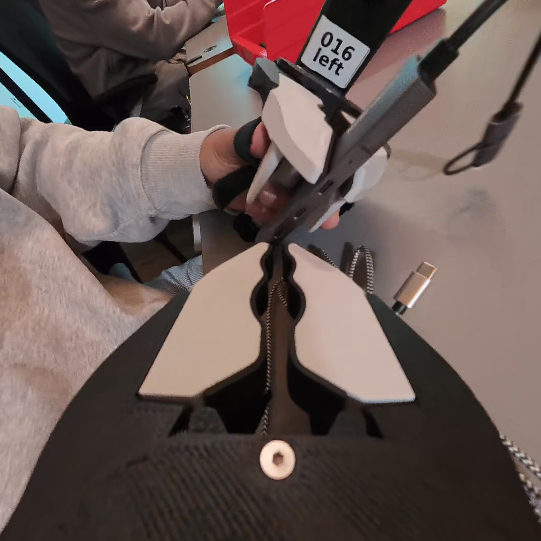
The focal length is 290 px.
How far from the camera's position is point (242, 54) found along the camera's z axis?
1.550ft

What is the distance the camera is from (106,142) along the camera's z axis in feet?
0.917

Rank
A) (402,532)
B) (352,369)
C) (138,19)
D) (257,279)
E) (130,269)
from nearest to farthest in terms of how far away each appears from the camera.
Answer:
(402,532) < (352,369) < (257,279) < (130,269) < (138,19)

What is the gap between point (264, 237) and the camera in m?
0.148

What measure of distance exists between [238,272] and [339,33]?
0.605 feet

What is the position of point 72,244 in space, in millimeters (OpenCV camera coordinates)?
(-223, -30, 329)

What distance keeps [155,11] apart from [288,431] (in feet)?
3.475

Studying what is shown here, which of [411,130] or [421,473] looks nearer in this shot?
[421,473]

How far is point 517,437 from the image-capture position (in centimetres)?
12.6

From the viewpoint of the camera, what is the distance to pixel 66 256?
260 millimetres

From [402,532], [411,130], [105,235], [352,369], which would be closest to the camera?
[402,532]

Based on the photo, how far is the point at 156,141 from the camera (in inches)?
10.22

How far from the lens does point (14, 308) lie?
22.3 centimetres

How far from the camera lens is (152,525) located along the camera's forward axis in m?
0.044

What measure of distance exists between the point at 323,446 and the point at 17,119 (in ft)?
1.322

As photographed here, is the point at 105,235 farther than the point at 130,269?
No

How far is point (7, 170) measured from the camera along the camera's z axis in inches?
10.92

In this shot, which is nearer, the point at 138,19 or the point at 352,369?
the point at 352,369

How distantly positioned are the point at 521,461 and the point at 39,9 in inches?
64.42

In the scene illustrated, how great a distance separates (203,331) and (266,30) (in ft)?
1.341

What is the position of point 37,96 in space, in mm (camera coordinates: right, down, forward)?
(-2678, -2017, 3322)

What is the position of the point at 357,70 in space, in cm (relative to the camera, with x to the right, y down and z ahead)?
(6.2, -14.3, 19.8)

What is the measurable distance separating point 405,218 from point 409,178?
4.6 cm
